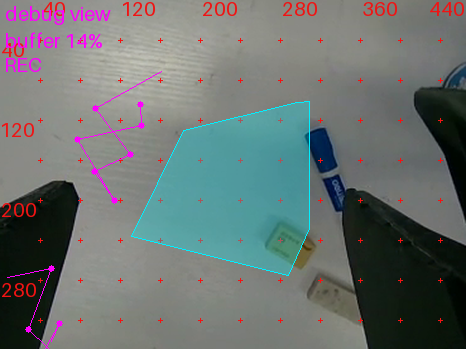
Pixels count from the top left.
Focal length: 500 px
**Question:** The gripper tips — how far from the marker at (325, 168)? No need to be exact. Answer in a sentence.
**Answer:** It's 23 centimeters.

